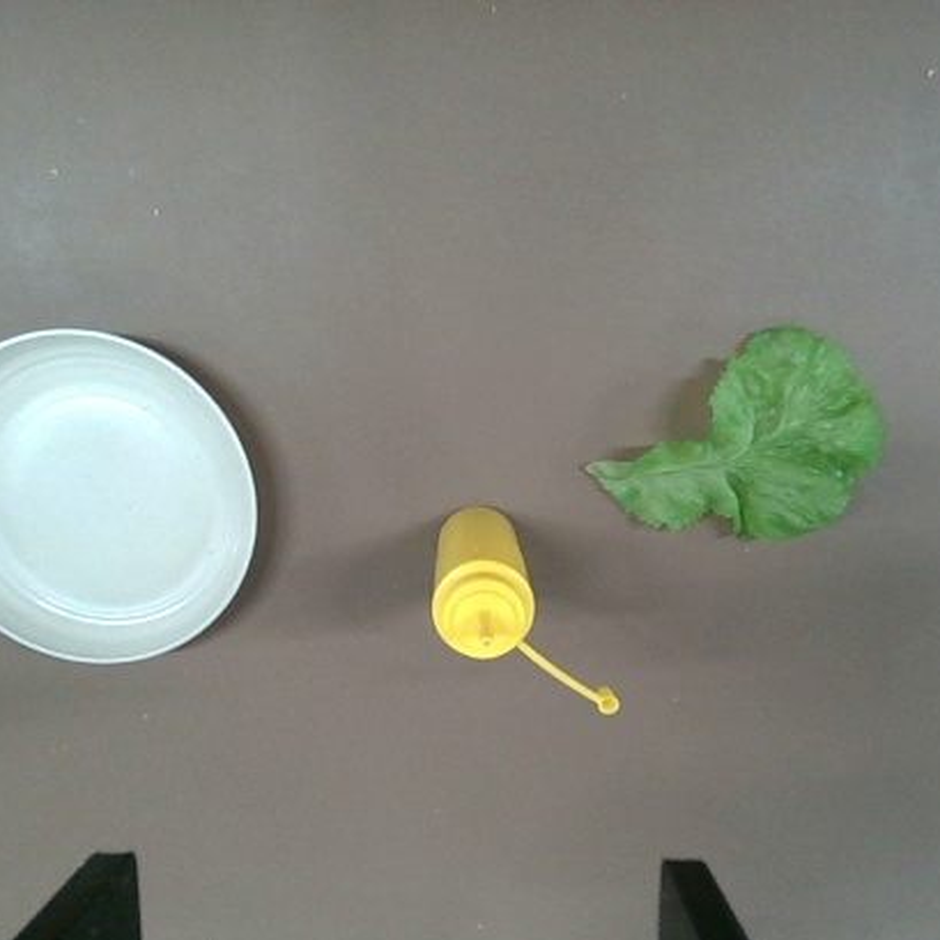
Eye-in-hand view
Operator: What 3D move, in the hand's own frame, puts the fingertips on the yellow squeeze bottle?
[1] right: 2.1 centimetres, up: 1.9 centimetres, forward: 24.4 centimetres [2] left: 2.1 centimetres, up: 1.9 centimetres, forward: 24.4 centimetres
Robot: [1] right: 2.1 centimetres, up: 1.9 centimetres, forward: 24.4 centimetres
Operator: What 3D move, in the hand's own frame, puts the fingertips on the leaf at (784, 458)?
[1] left: 20.1 centimetres, down: 7.5 centimetres, forward: 36.6 centimetres [2] left: 20.1 centimetres, up: 7.5 centimetres, forward: 36.6 centimetres [3] right: 20.1 centimetres, up: 7.5 centimetres, forward: 36.6 centimetres [4] right: 20.1 centimetres, down: 7.5 centimetres, forward: 36.6 centimetres
Robot: [3] right: 20.1 centimetres, up: 7.5 centimetres, forward: 36.6 centimetres
